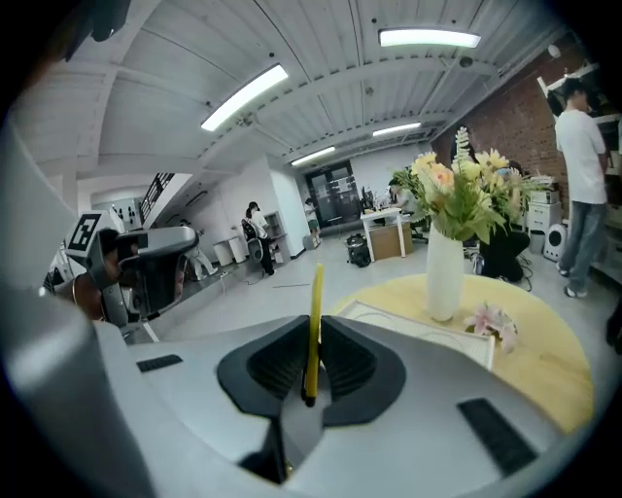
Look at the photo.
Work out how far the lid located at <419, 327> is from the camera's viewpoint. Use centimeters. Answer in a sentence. Looking through the camera, the lid located at <419, 327> is about 18.1 cm away.
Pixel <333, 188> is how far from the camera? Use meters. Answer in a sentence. From where the picture was taken, pixel <333, 188> is about 4.931 m away.
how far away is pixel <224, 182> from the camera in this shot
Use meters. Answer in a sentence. Seen from the camera, pixel <224, 182> lies at a depth of 3.888 m.
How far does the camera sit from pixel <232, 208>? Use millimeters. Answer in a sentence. Pixel <232, 208> is at a depth of 4017 mm.
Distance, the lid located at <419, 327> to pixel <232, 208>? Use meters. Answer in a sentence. Going straight from the lid located at <419, 327> to pixel <232, 208> covers 4.818 m.
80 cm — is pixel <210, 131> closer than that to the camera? no
